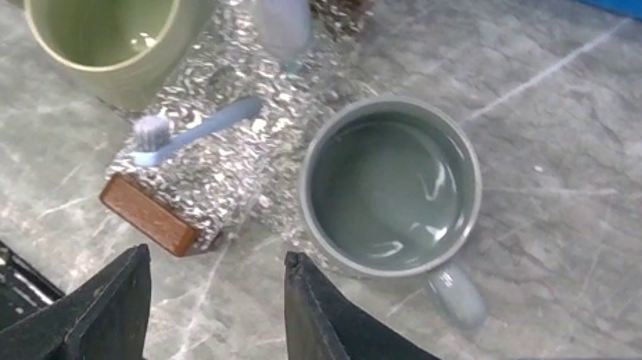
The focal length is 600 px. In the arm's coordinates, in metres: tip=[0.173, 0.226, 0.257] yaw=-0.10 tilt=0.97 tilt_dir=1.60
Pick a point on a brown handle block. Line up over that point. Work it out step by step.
Brown handle block: at (125, 198)
Going straight down, the gripper lands at: (300, 248)
Gap right in the picture ~ -0.088 m
Gap up in the picture ~ 0.027 m
Picture right, in the arm's axes = (cos(yaw), sin(yaw)) = (cos(-0.10), sin(-0.10)) = (0.995, -0.100)
Picture up, in the arm's axes = (-sin(yaw), cos(yaw)) = (0.100, 0.995)
Move = gap right * picture right + gap up * picture up = -0.088 * (0.995, -0.100) + 0.027 * (0.100, 0.995) = (-0.085, 0.036) m
Goal = tip + move = (0.173, 0.226) + (-0.085, 0.036) = (0.088, 0.262) m
Distance to move = sqrt((-0.085)**2 + 0.036**2) = 0.092 m
Already lined up (within 0.02 m)? 0.092 >= 0.02, so no
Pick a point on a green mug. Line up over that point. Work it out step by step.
Green mug: at (117, 4)
Going straight down, the gripper lands at: (300, 248)
Gap right in the picture ~ -0.121 m
Gap up in the picture ~ 0.166 m
Picture right, in the arm's axes = (cos(yaw), sin(yaw)) = (cos(-0.10), sin(-0.10)) = (0.995, -0.100)
Picture up, in the arm's axes = (-sin(yaw), cos(yaw)) = (0.100, 0.995)
Move = gap right * picture right + gap up * picture up = -0.121 * (0.995, -0.100) + 0.166 * (0.100, 0.995) = (-0.104, 0.177) m
Goal = tip + move = (0.173, 0.226) + (-0.104, 0.177) = (0.069, 0.403) m
Distance to move = sqrt((-0.104)**2 + 0.177**2) = 0.205 m
Already lined up (within 0.02 m)? 0.205 >= 0.02, so no
